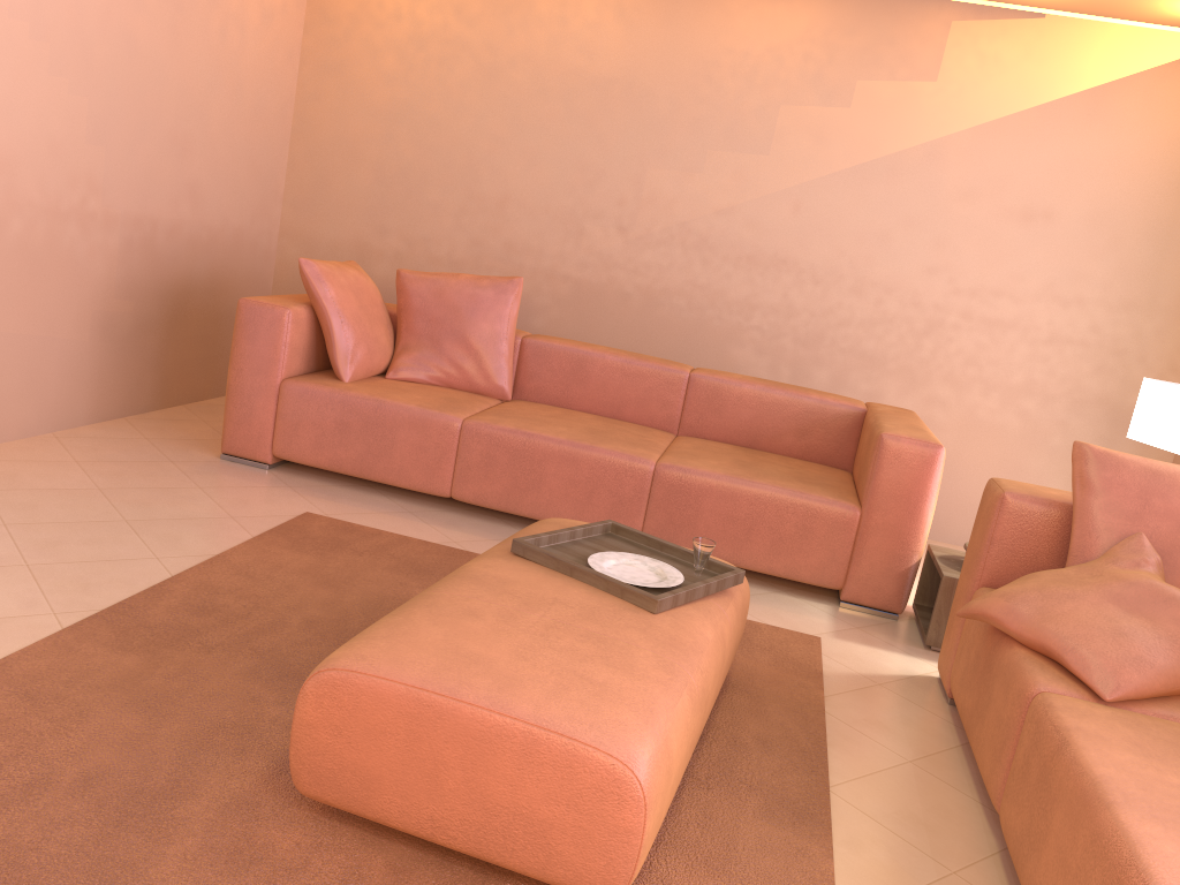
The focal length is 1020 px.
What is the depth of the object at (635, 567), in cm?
250.3
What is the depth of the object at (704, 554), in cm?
259.8
